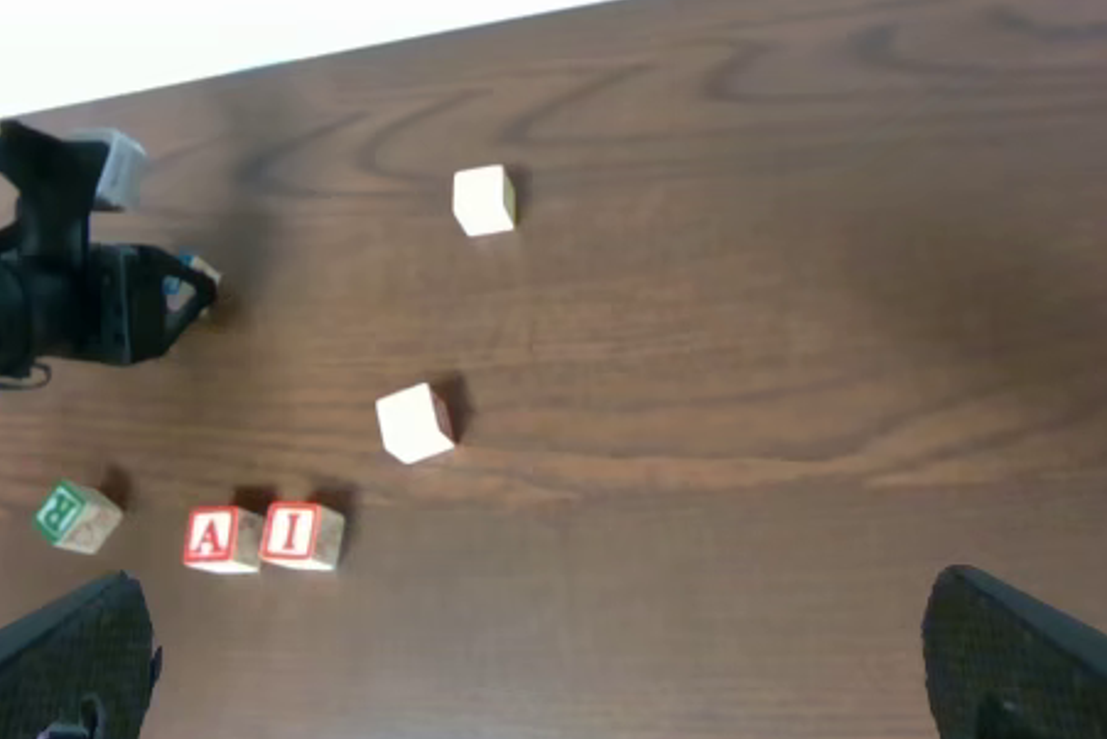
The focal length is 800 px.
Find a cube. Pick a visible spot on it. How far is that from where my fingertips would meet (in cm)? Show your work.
Where the fingertips would meet: at (523, 632), depth ≈ 9.5 cm
Cube: at (416, 421), depth ≈ 42.7 cm
Forward = object depth - fingertip depth = 42.7 - 9.5 = 33.2 cm
Right of the fingertips ≈ -5.8 cm
Down from the fingertips ≈ 0.9 cm
Total distance = sqrt(forward^2 + right^2 + down^2) = sqrt(33.2^2 + (-5.8)^2 + 0.9^2) = 33.7 cm
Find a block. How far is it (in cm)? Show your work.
Location: (224, 526)
Edges: (186, 535), (259, 544)
Span in the image = sqrt((259 - 186)^2 + (544 - 535)^2) = 74 px
True span ≈ 3.9 cm
Distance from the camera = focal length * true span / span in the image = 800 * 3.9 / 74 = 42.2 cm
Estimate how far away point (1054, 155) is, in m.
0.427
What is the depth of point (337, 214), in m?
0.541
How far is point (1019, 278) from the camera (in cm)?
40.5
